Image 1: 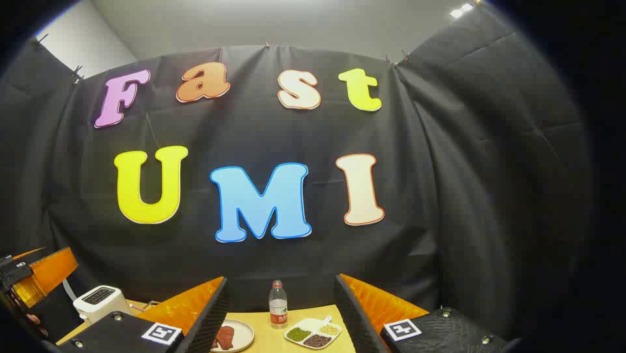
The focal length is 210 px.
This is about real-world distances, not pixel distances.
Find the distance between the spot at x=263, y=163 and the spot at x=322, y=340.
0.695 m
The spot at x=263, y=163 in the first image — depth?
0.710 m
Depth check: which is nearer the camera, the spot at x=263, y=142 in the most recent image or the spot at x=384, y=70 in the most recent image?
the spot at x=263, y=142 in the most recent image
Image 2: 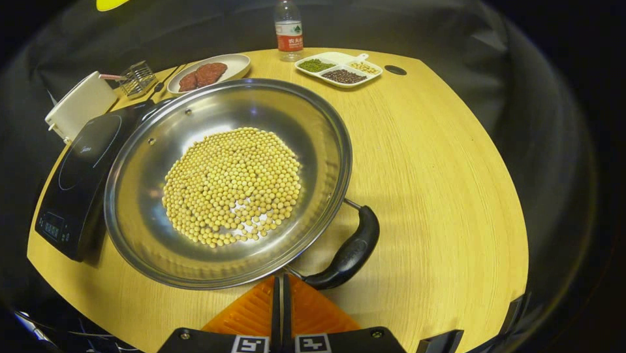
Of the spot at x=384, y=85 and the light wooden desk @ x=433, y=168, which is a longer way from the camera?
the spot at x=384, y=85
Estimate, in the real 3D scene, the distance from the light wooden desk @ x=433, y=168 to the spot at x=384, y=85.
0.236 m
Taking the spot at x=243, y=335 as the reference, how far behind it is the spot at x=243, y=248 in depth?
0.118 m
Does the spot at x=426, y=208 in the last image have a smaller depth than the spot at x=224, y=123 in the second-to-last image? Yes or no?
yes
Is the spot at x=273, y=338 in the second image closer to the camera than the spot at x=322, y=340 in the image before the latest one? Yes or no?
yes
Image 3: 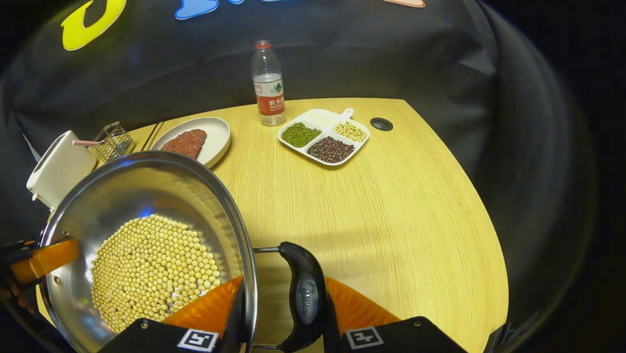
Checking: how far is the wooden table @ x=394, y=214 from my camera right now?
0.308 m
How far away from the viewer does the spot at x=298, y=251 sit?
0.124 m
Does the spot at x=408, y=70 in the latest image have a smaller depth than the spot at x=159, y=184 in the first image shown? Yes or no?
yes
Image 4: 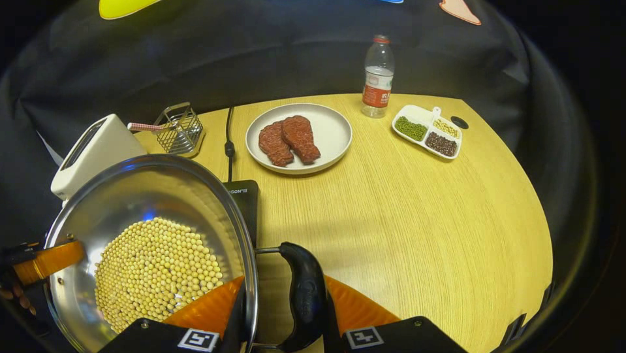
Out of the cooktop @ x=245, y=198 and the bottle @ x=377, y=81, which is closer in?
the cooktop
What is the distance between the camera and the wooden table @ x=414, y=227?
0.291 m
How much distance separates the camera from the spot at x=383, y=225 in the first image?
0.779 m
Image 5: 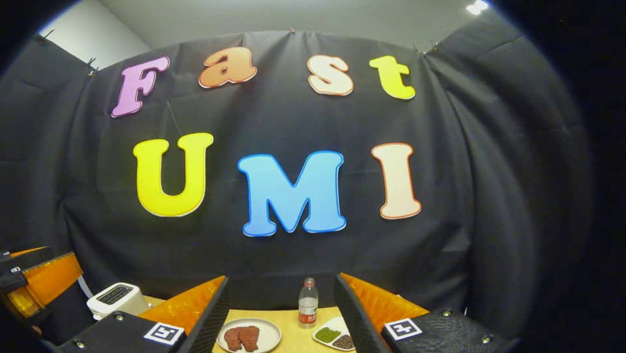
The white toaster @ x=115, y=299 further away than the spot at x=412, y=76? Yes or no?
no
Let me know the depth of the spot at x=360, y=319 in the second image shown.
0.155 m
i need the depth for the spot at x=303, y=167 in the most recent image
0.673 m
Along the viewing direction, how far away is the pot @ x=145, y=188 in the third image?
0.177 m
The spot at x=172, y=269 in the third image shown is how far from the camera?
0.152 m
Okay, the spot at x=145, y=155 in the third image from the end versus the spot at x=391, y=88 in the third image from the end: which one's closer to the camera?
the spot at x=145, y=155 in the third image from the end
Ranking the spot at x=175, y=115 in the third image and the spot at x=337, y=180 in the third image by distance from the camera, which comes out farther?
the spot at x=175, y=115 in the third image
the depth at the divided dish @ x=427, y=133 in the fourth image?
0.405 m
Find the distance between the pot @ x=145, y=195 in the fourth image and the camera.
0.181 m
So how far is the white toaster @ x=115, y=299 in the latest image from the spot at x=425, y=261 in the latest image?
1.073 m
